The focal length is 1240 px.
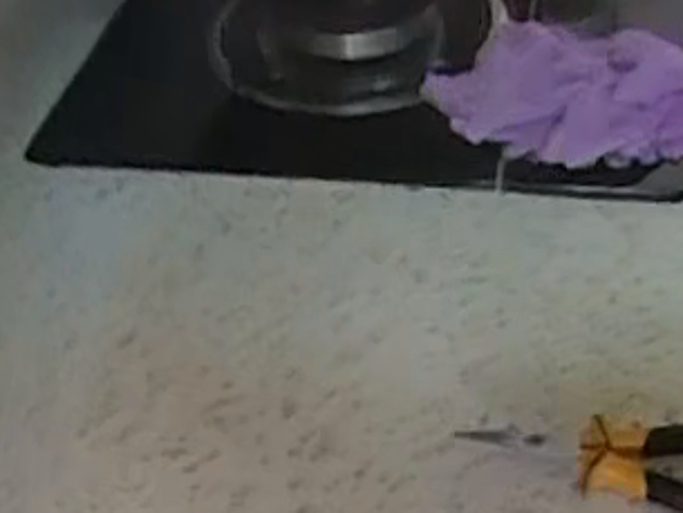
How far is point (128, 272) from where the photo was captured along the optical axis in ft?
2.615

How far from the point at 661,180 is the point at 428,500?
0.289m

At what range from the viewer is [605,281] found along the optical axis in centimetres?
75.5

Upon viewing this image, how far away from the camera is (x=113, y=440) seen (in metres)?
0.700

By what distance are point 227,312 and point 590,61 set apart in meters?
0.301

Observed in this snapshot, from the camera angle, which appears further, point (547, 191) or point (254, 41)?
point (254, 41)

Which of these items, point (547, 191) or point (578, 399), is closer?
point (578, 399)

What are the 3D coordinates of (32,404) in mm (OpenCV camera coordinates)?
(-179, 86, 730)

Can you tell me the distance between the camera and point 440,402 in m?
0.689

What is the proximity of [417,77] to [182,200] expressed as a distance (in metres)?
0.205

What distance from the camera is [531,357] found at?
0.710 m

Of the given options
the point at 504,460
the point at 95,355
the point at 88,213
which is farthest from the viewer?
the point at 88,213

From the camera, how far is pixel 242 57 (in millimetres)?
931

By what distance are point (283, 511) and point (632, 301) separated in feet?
0.814

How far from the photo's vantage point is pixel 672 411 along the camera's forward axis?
66.6 centimetres

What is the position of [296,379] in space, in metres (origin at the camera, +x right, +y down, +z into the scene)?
(-0.025, 0.071, 0.711)

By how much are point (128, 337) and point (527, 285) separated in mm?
244

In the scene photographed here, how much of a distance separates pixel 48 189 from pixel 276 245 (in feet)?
0.570

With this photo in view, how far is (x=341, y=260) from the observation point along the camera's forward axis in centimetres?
79.3

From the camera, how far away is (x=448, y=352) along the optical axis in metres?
0.719

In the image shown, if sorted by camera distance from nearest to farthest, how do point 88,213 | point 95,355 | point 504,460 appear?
point 504,460
point 95,355
point 88,213

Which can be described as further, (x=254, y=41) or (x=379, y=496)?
(x=254, y=41)

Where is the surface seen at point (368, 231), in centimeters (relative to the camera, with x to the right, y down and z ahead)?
(1.8, -1.6, 80.4)
